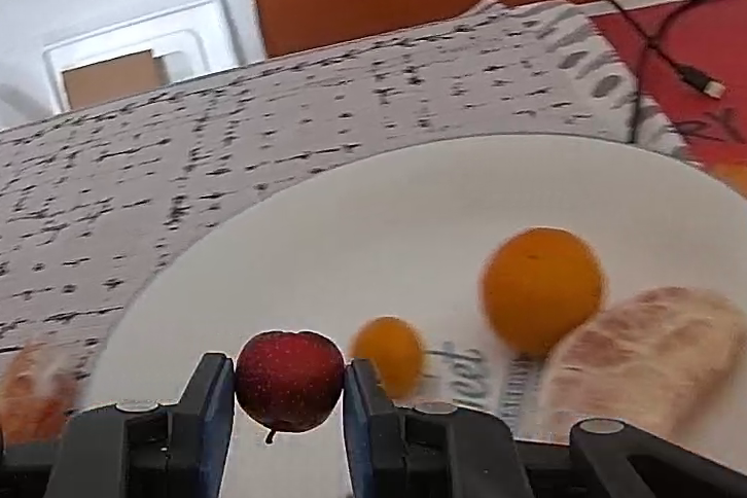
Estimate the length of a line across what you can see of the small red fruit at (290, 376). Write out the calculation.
Actual size ~ 1.7 cm
Endpoints: (288, 432), (292, 331)
Size in the image = sqrt((292 - 288)**2 + (432 - 331)**2) = 101 px
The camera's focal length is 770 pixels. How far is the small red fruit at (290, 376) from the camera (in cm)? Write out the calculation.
Distance from the camera = focal length * actual size / size in the image = 770 * 1.7 / 101 = 13.0 cm
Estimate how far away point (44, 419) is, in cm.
24.9
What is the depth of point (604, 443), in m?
0.083
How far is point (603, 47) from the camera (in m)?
0.399
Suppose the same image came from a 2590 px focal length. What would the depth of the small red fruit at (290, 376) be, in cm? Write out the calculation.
Distance from the camera = focal length * actual size / size in the image = 2590 * 1.7 / 101 = 43.6 cm
